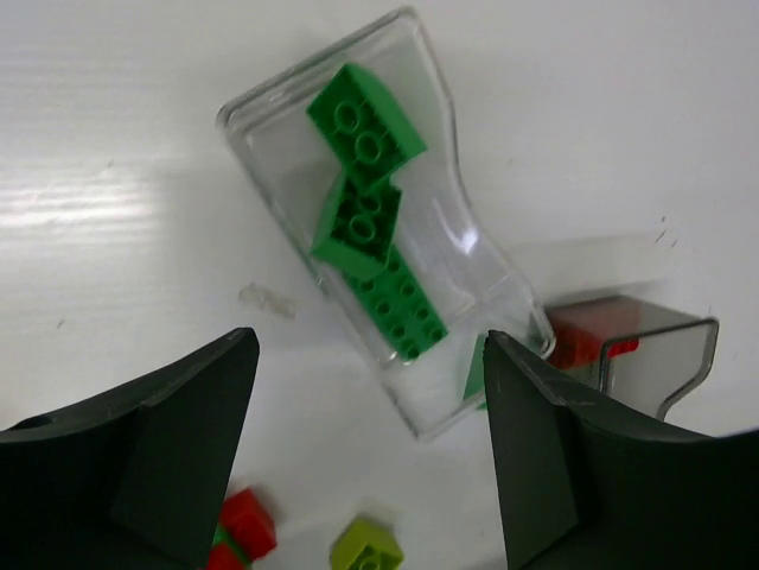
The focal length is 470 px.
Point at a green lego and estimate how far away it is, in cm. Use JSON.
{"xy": [359, 118], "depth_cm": 19.8}
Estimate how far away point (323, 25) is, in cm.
21.1
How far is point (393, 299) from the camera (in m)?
0.243
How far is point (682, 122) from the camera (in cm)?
28.9
